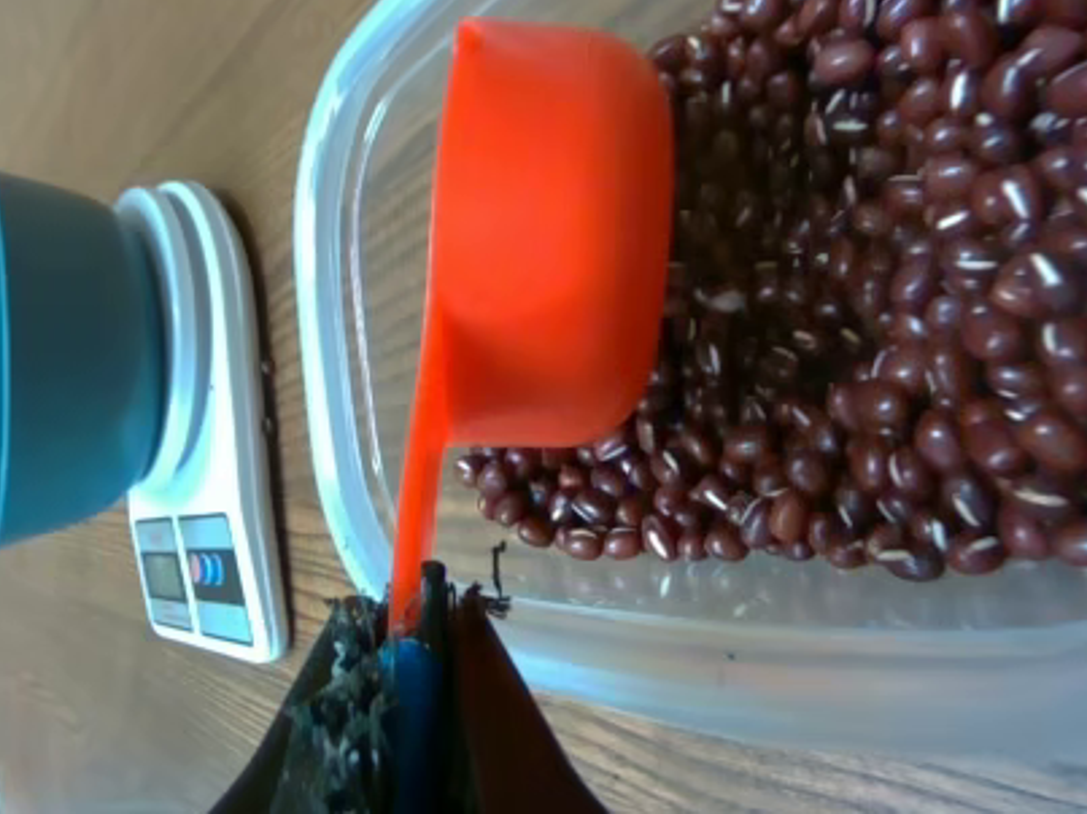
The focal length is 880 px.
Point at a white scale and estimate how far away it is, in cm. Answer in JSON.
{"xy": [206, 543], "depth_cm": 38.0}
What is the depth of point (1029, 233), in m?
0.104
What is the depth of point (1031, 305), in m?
0.101
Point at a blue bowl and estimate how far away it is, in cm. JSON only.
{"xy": [60, 370], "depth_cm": 32.7}
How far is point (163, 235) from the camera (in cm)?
37.5
